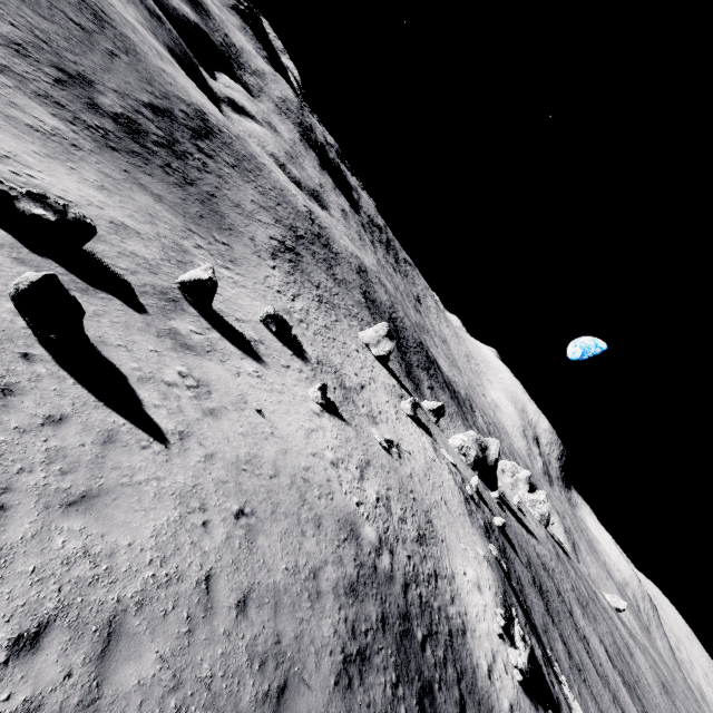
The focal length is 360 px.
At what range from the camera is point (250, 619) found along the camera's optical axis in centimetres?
816

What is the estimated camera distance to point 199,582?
771 centimetres

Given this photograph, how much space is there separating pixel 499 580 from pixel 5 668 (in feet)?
97.9

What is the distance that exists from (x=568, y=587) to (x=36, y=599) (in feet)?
288

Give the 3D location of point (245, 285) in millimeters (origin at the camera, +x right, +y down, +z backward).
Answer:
(-10407, -6641, -33469)

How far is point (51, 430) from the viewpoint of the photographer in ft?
24.5

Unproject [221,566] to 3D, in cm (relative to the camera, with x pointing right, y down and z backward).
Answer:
(-320, 497, -844)

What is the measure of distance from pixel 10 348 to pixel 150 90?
46.5 metres

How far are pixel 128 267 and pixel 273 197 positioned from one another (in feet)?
159

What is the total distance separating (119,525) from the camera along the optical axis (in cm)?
720

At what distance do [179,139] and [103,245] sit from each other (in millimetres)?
31351

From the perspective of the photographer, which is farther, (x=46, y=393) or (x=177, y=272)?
(x=177, y=272)

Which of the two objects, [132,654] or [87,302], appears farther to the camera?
[87,302]

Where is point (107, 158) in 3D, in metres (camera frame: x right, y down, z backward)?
(-18.36, -14.58, -26.28)

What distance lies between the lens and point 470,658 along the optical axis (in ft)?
56.5

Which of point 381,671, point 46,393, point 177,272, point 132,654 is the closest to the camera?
point 132,654

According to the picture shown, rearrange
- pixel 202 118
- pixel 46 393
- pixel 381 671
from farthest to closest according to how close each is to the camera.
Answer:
pixel 202 118, pixel 381 671, pixel 46 393

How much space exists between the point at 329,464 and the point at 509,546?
37.2 m

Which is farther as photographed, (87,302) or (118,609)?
(87,302)

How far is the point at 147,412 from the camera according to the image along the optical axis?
33.4 ft

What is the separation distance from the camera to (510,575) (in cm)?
3559

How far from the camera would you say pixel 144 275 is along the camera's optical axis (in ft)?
58.6

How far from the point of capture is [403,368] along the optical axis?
7812 centimetres
